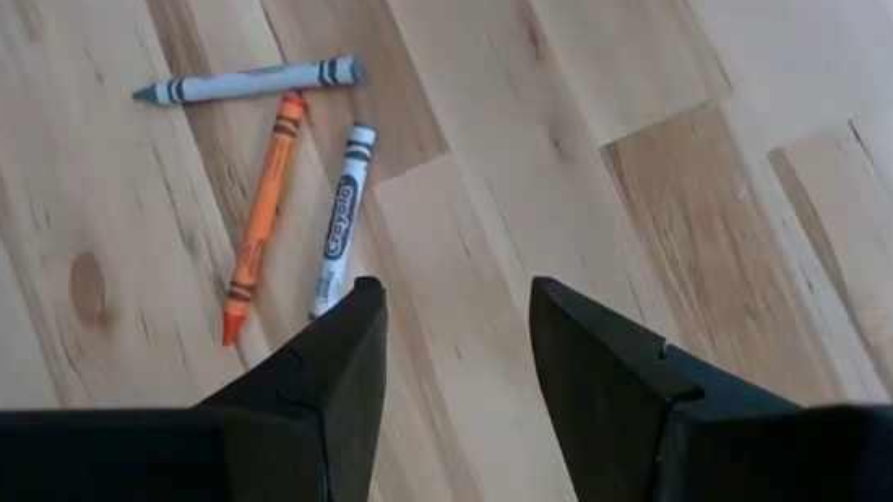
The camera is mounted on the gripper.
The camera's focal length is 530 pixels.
[request] Give the two-axis move, ignoring depth, that centers the gripper on the orange crayon @ (293, 106). Measure in inches.
[reply] 2.1 in left; 1.0 in up
[request] how much to nudge the hand left or right for the grey-white crayon @ (335, 72)
Measure in inches.
[reply] 1.5 in left
[request] Along the approach direction, how far is the orange crayon @ (293, 106) past the fingertips, in inches?
[reply] 3.5 in
